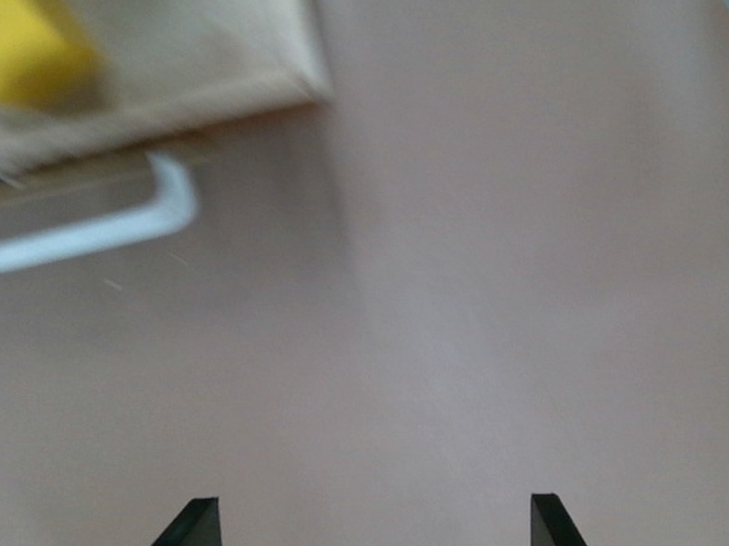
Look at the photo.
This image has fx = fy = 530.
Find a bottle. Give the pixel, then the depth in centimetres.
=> There isn't a bottle in this view.
